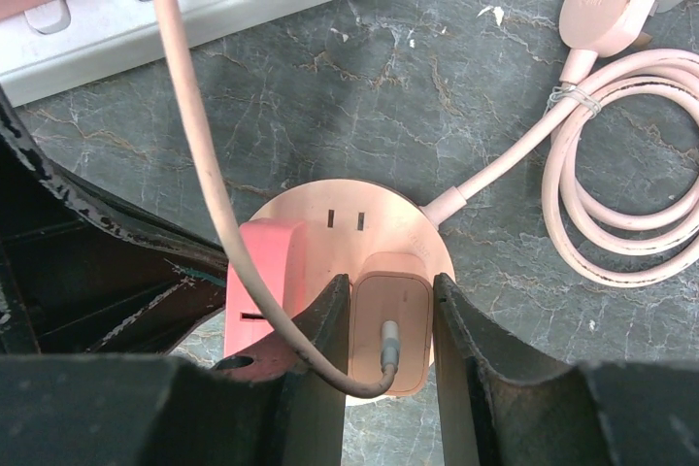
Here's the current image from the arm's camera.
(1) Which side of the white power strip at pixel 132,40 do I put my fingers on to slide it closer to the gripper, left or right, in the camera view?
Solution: left
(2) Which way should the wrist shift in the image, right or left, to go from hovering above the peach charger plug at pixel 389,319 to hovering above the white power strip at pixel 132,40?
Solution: left
